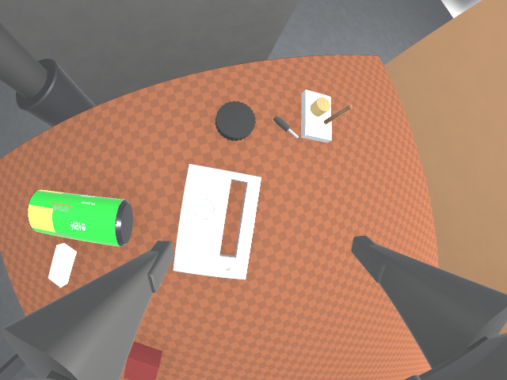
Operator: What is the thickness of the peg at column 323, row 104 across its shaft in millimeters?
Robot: Approx. 21 millimeters.
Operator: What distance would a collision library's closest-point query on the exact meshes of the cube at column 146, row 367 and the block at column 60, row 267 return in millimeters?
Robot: Approx. 121 millimeters.
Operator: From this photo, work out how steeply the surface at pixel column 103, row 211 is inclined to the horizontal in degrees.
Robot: Approx. 27 deg.
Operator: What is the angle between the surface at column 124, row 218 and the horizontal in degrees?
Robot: Approx. 89 deg.
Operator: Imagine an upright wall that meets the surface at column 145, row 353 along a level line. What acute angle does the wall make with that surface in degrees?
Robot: Approx. 0 deg.
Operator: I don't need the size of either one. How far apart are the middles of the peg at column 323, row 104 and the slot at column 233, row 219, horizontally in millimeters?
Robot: Approx. 191 millimeters.
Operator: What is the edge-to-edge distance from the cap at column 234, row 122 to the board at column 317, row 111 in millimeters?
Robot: Approx. 69 millimeters.
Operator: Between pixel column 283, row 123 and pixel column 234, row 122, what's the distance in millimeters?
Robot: Approx. 67 millimeters.
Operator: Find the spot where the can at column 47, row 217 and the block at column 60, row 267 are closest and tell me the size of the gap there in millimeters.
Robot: Approx. 14 millimeters.
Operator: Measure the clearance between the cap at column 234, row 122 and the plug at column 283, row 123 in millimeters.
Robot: Approx. 27 millimeters.
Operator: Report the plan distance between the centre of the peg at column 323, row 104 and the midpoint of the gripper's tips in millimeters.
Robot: Approx. 201 millimeters.
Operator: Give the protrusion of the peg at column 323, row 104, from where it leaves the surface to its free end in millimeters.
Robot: Approx. 20 millimeters.
